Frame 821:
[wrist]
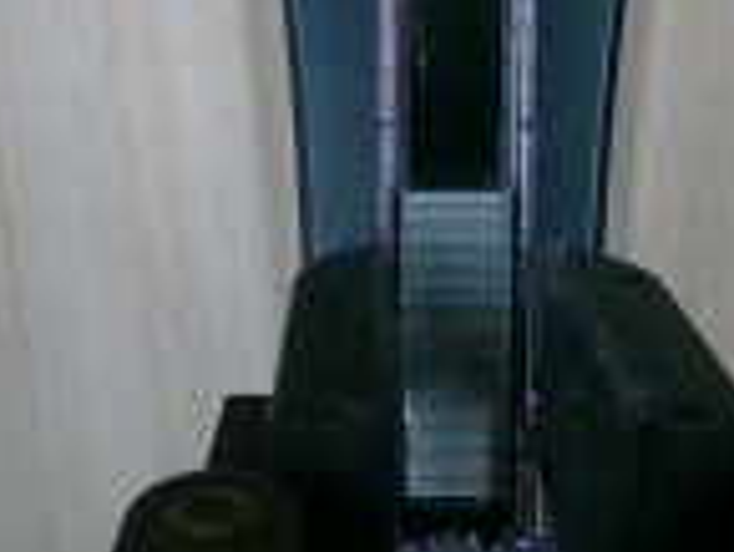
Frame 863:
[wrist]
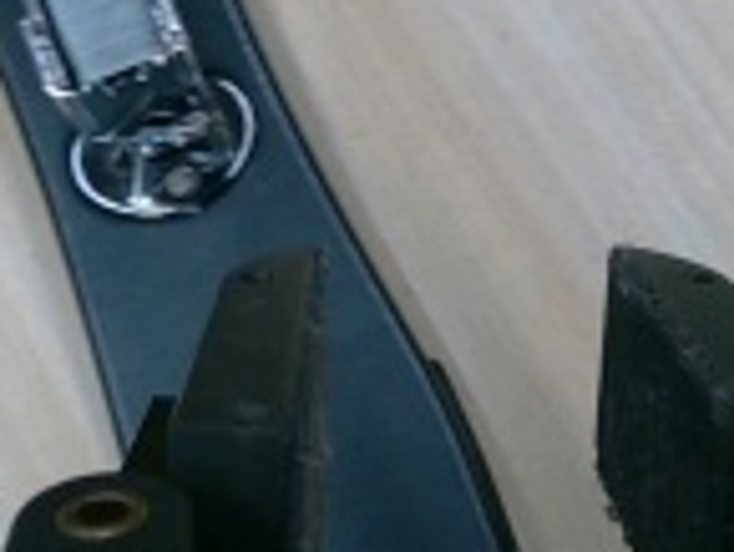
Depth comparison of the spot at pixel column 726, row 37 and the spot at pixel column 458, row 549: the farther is the spot at pixel column 726, row 37.
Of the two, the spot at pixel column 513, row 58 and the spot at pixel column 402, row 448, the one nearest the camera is the spot at pixel column 402, row 448.
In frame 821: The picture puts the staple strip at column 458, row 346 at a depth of 4in.
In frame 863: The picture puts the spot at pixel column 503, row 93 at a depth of 7in.
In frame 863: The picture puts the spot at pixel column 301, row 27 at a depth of 8in.
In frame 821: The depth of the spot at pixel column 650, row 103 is 6in.
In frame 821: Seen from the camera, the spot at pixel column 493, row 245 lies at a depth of 4in.
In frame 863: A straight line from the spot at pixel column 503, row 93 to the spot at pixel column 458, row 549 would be 3in long.
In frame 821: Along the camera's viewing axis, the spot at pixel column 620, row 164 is 6in out.
